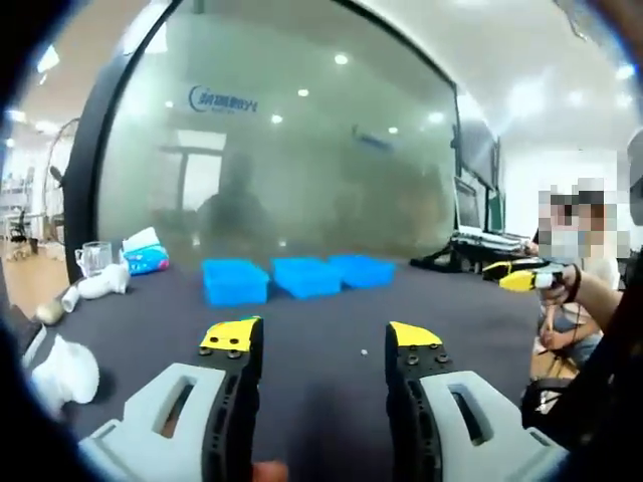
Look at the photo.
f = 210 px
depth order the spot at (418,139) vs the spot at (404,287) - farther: spot at (418,139)
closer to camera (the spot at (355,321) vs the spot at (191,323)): spot at (191,323)
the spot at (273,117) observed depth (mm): 626
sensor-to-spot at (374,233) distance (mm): 917
